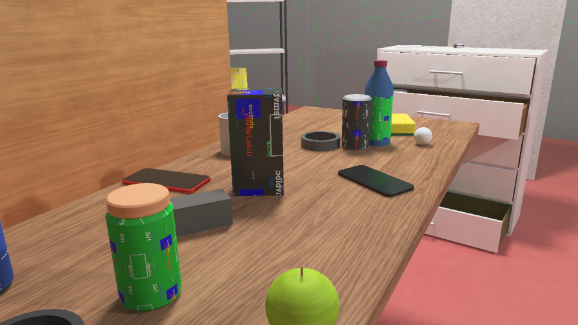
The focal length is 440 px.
**I need to know which is nearer the camera, the block near (202, 211) or the sponge near (402, 125).
a) the sponge
b) the block**
b

**What's the spatial distance between the ball near (422, 136) and the sponge near (402, 125)?
a) 2.2 inches
b) 4.1 inches**
b

**How far would I have to move to get from the block near (202, 211) to the spot at pixel (323, 322) in a straight line?
a) 11.8 inches
b) 22.0 inches**
a

**Let me know whether the spot at pixel (408, 106) is farther from the camera than 100 inches.
a) Yes
b) No**
b

